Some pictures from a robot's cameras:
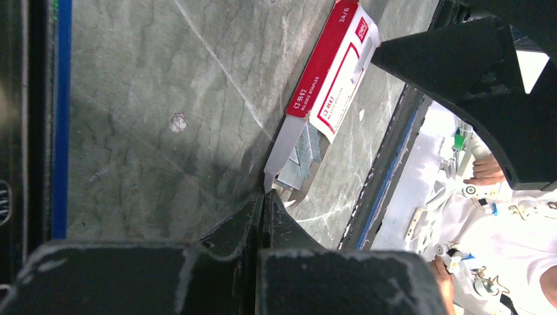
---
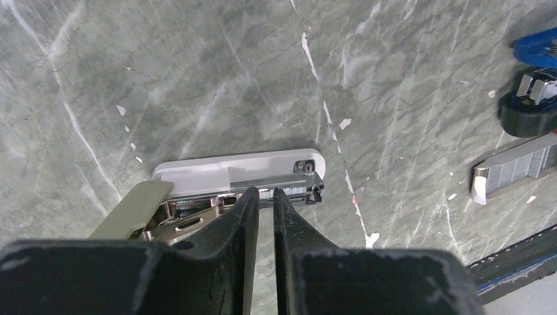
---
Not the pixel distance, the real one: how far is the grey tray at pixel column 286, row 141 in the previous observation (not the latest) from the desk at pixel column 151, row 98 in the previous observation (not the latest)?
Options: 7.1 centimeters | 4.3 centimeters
7.1 centimeters
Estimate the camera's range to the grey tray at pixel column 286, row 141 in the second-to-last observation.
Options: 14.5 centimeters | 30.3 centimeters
14.5 centimeters
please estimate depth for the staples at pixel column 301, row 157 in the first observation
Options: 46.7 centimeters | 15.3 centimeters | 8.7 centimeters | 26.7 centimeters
15.3 centimeters
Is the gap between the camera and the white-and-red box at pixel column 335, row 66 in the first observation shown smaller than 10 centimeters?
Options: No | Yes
No
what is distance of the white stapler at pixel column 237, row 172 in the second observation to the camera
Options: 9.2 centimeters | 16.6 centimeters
16.6 centimeters
